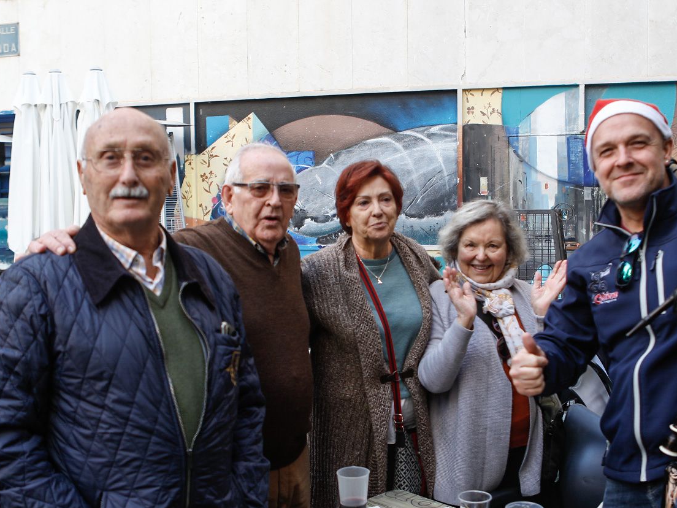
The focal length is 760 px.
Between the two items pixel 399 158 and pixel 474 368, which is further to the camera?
pixel 399 158

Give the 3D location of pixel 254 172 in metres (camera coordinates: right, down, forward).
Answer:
(-0.29, -0.28, 2.70)

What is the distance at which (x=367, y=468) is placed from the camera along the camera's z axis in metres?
2.61

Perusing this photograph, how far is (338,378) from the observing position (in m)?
2.93

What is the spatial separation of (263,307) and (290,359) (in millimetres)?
205

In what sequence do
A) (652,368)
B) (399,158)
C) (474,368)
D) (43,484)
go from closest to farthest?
(43,484) → (652,368) → (474,368) → (399,158)

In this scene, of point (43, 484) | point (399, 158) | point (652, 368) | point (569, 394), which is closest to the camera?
point (43, 484)

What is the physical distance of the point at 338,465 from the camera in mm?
2904

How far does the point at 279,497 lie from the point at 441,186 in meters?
5.72

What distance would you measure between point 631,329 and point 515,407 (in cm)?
100

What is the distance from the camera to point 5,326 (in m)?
1.68

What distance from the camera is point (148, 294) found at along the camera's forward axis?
183 centimetres

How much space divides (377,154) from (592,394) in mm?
5166

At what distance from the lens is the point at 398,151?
8.22 metres

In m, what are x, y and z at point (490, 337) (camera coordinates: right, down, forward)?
(0.61, 0.33, 3.00)

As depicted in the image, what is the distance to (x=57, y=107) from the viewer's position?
729 centimetres

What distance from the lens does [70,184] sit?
7.31 m

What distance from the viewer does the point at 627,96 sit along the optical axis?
24.4ft

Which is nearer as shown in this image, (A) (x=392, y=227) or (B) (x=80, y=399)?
(B) (x=80, y=399)

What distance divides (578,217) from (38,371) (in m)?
6.80

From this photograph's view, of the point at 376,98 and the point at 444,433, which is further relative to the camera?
the point at 376,98

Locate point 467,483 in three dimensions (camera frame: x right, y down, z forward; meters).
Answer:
(0.49, 0.87, 2.86)

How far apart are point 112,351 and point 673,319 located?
1425 millimetres
